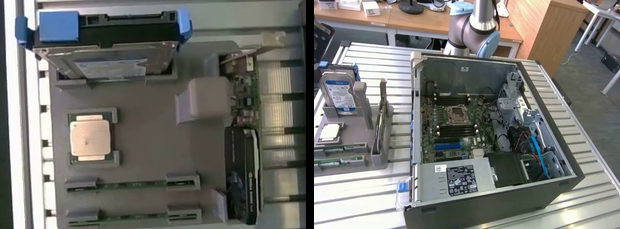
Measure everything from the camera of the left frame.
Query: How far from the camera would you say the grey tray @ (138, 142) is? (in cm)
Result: around 36.7 centimeters
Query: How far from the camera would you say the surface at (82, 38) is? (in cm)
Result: around 22.3 centimeters
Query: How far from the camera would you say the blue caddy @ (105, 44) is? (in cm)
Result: around 22.3 centimeters
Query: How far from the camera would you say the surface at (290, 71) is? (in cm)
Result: around 39.2 centimeters
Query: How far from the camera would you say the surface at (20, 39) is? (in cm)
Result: around 21.3 centimeters
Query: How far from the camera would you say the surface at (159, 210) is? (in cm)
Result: around 36.6 centimeters
